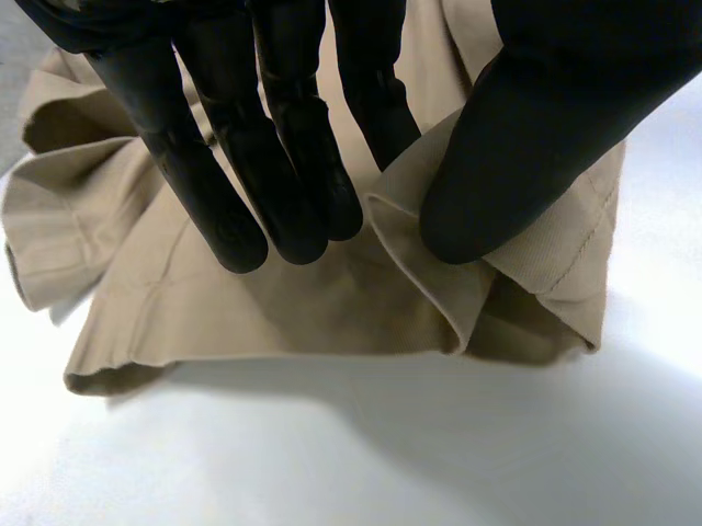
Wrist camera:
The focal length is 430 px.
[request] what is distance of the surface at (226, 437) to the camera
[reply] approx. 16.9 cm
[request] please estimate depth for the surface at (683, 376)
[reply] approx. 12.9 cm
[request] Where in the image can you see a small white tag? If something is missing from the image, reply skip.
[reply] skip
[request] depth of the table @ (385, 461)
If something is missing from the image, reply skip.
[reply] approx. 14.4 cm
